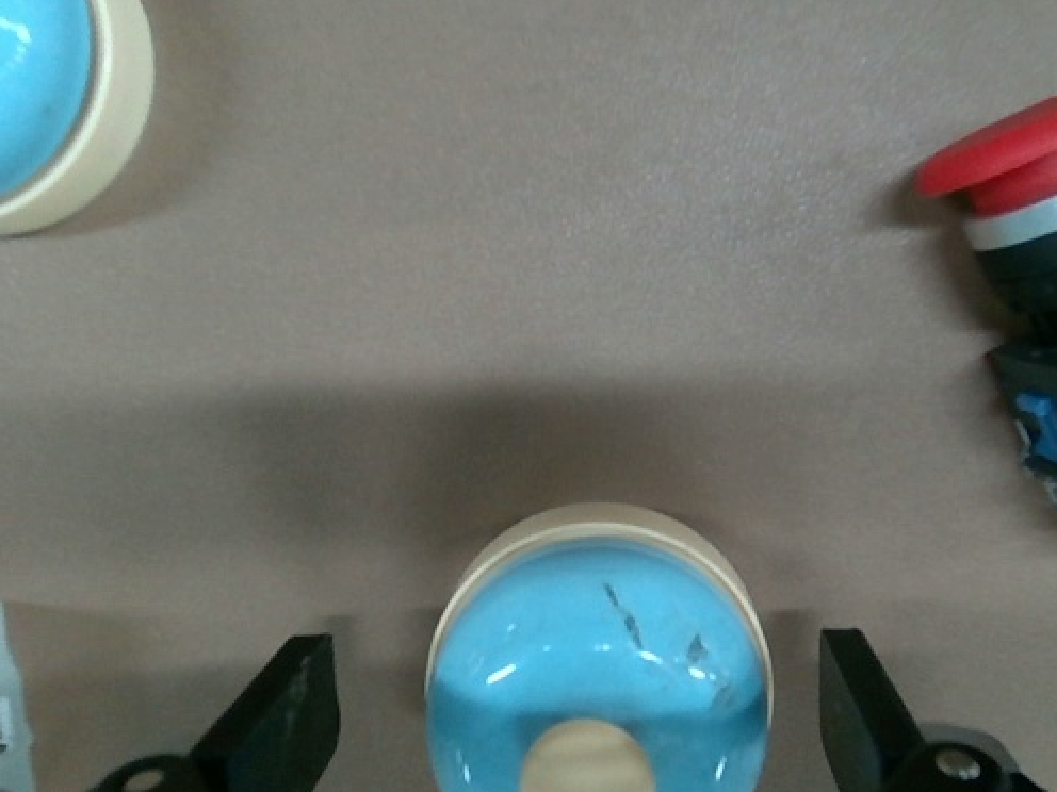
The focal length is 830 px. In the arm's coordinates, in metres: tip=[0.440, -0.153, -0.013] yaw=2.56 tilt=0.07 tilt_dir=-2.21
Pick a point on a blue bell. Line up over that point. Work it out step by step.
Blue bell: at (599, 697)
Spot straight below the gripper: (576, 648)
Gap right in the image ≈ 0.005 m
Gap up in the image ≈ 0.008 m (as if seen from straight overhead; perspective puts the point's pixel below the landing spot)
Image right, in the arm's axes = (cos(yaw), sin(yaw)) = (cos(2.56), sin(2.56)) = (-0.836, 0.549)
Image up, in the arm's axes = (-sin(yaw), cos(yaw)) = (-0.549, -0.836)
Move = gap right × image right + gap up × image up = 0.005 × (-0.836, 0.549) + 0.008 × (-0.549, -0.836) = (-0.009, -0.004) m
Goal = tip + move = (0.440, -0.153) + (-0.009, -0.004) = (0.431, -0.157) m
Length of the move = √((-0.009)² + (-0.004)²) = 0.010 m
Already lined up (within 0.02 m)? 0.010 < 0.02, so yes
